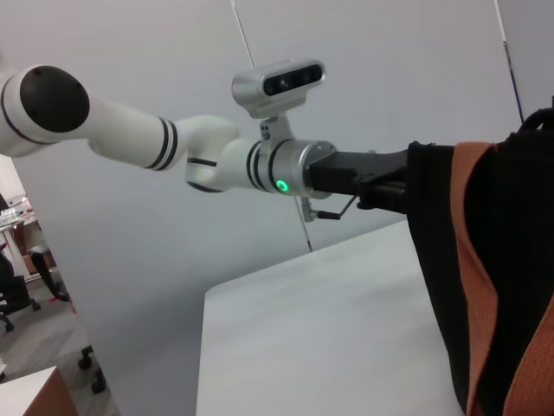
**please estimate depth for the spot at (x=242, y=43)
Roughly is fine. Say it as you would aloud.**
Eighty-three centimetres.

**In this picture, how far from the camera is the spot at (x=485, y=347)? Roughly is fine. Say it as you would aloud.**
Twenty-six centimetres.

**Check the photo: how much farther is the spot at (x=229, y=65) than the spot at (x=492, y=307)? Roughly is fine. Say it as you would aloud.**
Fifty-eight centimetres.

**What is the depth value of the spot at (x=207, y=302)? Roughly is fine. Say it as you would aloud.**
Eighty centimetres.

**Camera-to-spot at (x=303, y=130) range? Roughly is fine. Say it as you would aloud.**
Eighty-seven centimetres.

